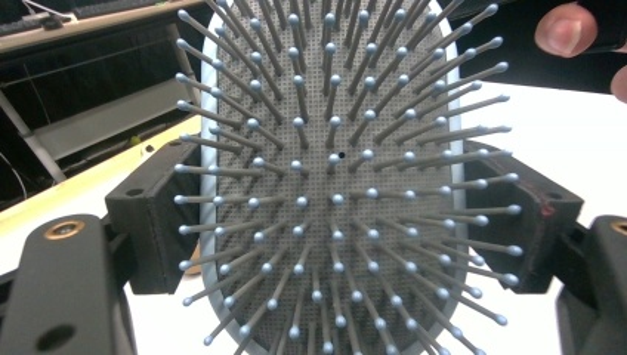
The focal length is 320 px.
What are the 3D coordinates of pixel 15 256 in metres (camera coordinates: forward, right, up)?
(0.293, -0.274, -0.072)

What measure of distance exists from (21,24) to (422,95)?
1.55m

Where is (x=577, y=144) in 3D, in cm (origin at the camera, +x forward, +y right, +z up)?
(32.7, 27.0, 3.5)

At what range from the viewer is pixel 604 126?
1.133 ft

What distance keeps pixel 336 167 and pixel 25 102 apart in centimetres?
175.6

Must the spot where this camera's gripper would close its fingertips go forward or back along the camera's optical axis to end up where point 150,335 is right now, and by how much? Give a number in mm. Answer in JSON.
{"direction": "forward", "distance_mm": 107}

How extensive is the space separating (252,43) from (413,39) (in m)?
0.04

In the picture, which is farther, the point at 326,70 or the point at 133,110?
the point at 133,110

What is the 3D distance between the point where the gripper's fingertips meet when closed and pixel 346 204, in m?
0.02

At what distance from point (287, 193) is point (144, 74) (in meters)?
1.88

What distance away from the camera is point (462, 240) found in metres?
0.08

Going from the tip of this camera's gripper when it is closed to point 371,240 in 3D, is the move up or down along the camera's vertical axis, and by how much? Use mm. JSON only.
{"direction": "down", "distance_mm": 21}

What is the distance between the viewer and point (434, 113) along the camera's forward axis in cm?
8.9

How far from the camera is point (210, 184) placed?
8.9 centimetres

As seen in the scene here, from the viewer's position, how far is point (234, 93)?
0.09 metres

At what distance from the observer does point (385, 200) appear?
8.7cm

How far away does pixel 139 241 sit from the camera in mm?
73

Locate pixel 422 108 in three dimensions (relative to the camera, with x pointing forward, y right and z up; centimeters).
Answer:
(8.7, 2.9, 1.9)

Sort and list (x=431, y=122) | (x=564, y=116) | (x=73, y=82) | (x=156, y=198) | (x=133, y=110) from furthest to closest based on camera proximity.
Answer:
(x=133, y=110)
(x=73, y=82)
(x=564, y=116)
(x=431, y=122)
(x=156, y=198)

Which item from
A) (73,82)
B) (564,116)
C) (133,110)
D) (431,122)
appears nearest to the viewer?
(431,122)

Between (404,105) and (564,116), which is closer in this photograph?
(404,105)

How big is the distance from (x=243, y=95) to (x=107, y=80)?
1.82 metres

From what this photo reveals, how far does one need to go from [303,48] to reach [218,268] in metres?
0.07

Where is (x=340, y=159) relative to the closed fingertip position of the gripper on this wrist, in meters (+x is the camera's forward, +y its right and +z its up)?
(-0.018, 0.003, 0.001)

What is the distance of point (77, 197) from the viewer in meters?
0.38

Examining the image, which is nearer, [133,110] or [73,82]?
[73,82]

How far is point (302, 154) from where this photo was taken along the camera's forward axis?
90 mm
